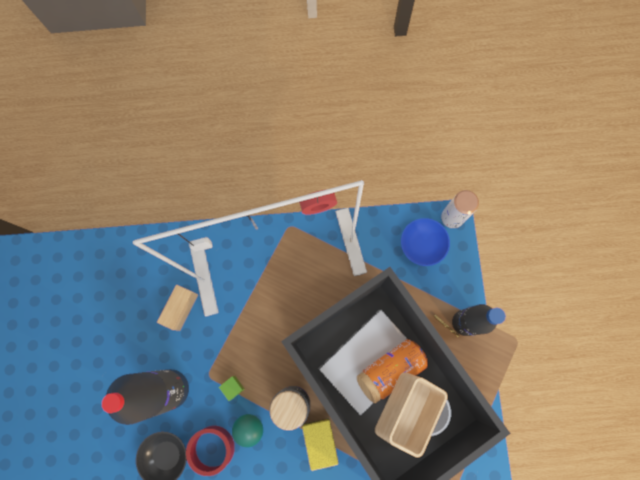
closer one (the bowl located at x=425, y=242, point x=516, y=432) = The bowl located at x=425, y=242
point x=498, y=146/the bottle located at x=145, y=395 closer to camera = The bottle located at x=145, y=395
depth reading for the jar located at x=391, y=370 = 1.006m
